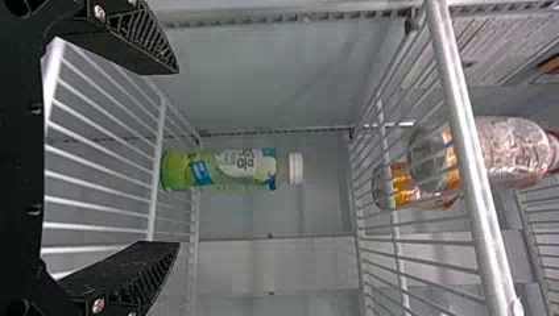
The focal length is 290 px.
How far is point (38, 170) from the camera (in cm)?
7.9
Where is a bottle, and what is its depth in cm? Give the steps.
Position in the image: (231, 169)
Edges: (161, 169), (302, 169)
Size in the image = 302 - 161 = 141 px
Real size ≈ 17.3 cm
Depth = focal length × real size / size in the image = 290 × 17.3 / 141 = 35.6 cm
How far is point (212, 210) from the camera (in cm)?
52.4
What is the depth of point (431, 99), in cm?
42.7
